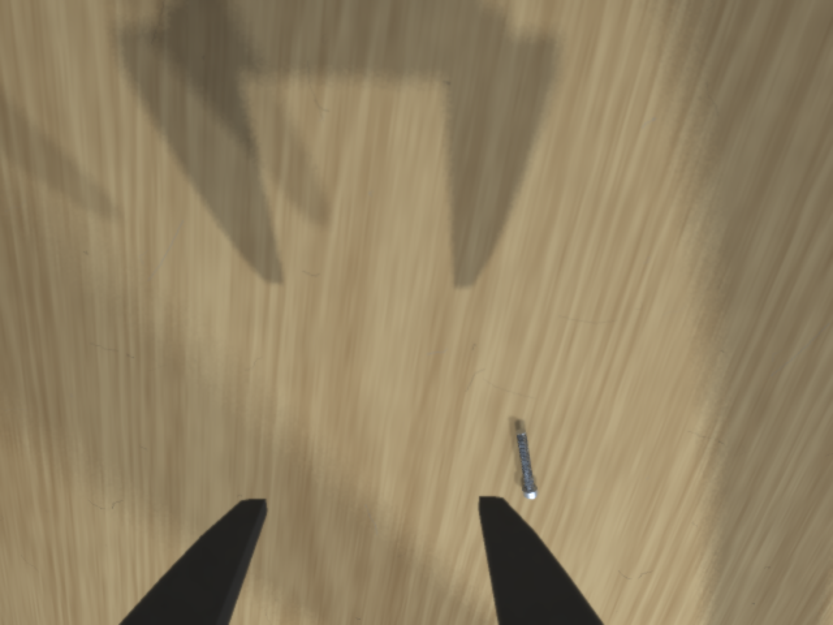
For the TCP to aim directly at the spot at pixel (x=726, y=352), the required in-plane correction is 0.127 m right and 0.017 m up.
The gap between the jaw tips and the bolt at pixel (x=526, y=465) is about 0.083 m.
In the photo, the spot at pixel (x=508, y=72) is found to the right of the gripper.
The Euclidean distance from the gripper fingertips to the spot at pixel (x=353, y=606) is 0.128 m.
